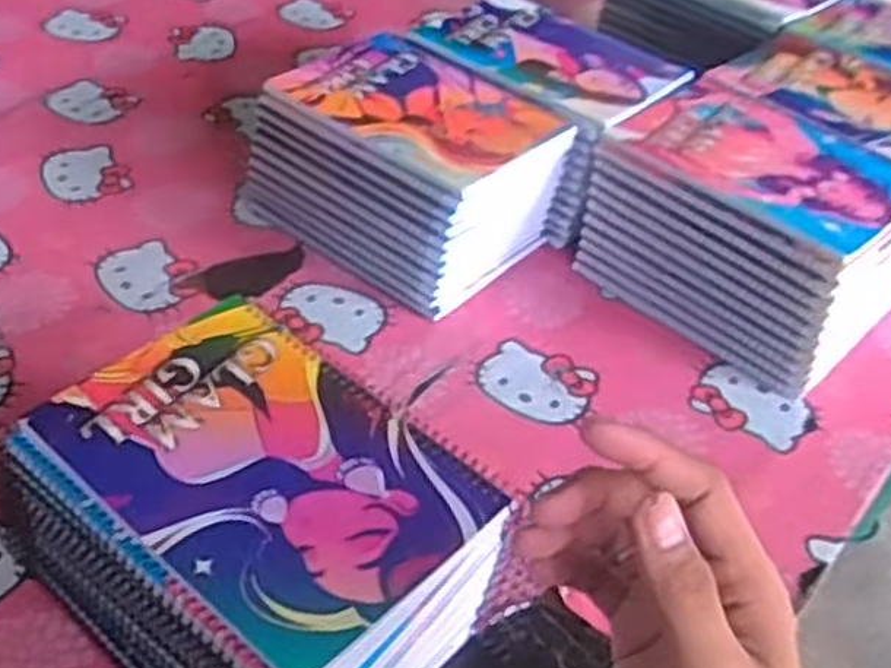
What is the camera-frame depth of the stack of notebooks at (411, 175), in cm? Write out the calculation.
Edges: (257, 98), (544, 242)
Physical span across the line of sight: about 25.6 cm
Apparent span = sqrt((544 - 257)^2 + (242 - 98)^2) = 321 px
Focal length: about 1030 px
Depth = focal length * physical span / apparent span = 1030 * 25.6 / 321 = 82.1 cm
